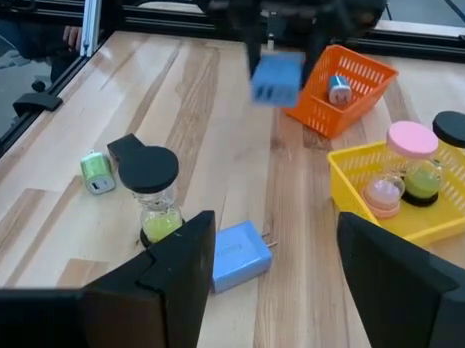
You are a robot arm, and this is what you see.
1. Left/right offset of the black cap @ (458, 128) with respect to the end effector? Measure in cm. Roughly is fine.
19 to the right
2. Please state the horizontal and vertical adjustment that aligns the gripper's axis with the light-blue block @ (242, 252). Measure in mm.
14 to the left, 112 down
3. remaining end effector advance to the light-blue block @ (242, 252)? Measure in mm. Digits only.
146
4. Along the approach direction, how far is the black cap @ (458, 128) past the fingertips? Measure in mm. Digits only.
202
